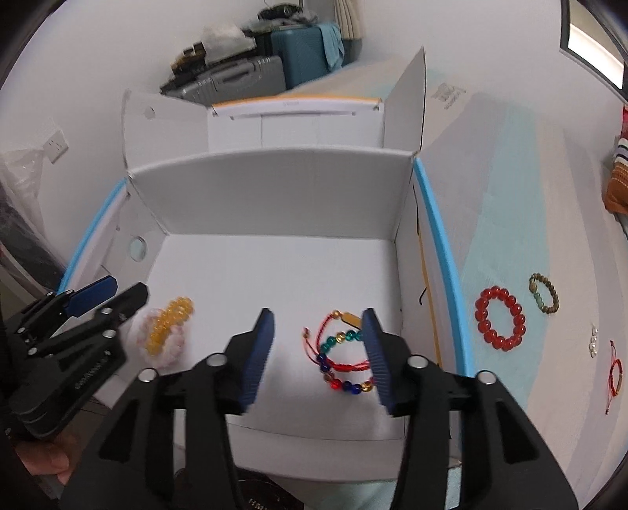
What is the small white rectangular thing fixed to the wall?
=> It is an electrical outlet.
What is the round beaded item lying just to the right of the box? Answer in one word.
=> Bracelet
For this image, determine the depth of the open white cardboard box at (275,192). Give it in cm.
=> 24.4 centimetres
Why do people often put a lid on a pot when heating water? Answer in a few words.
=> To keep the heat in
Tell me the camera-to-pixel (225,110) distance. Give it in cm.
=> 38.8 centimetres
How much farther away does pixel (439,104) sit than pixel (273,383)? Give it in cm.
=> 42.4 centimetres
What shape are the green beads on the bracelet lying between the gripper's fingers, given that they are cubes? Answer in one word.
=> Round
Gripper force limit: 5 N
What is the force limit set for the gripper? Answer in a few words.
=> 5 N
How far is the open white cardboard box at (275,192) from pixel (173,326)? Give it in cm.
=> 18.5 centimetres
